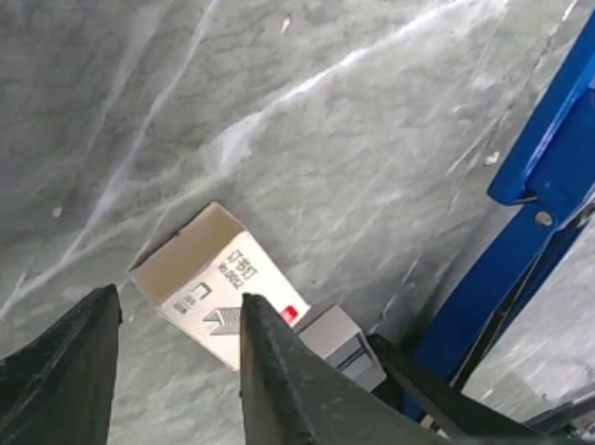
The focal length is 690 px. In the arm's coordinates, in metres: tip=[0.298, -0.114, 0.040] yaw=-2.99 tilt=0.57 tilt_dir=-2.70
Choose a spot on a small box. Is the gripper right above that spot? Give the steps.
Small box: at (198, 276)
Where the gripper would land: (115, 221)
Offset right in the image ~ 0.015 m
Offset up in the image ~ -0.014 m
Image right, in the arm's axes = (cos(yaw), sin(yaw)) = (cos(-2.99), sin(-2.99)) = (-0.989, -0.151)
Image up, in the arm's axes = (-sin(yaw), cos(yaw)) = (0.151, -0.989)
Move = offset right * image right + offset up * image up = 0.015 * (-0.989, -0.151) + (-0.014) * (0.151, -0.989) = (-0.017, 0.012) m
Target = tip + move = (0.298, -0.114) + (-0.017, 0.012) = (0.281, -0.102) m
Length of the move = sqrt((-0.017)**2 + 0.012**2) = 0.021 m
Lined up (within 0.02 m)? 0.021 >= 0.02, so no
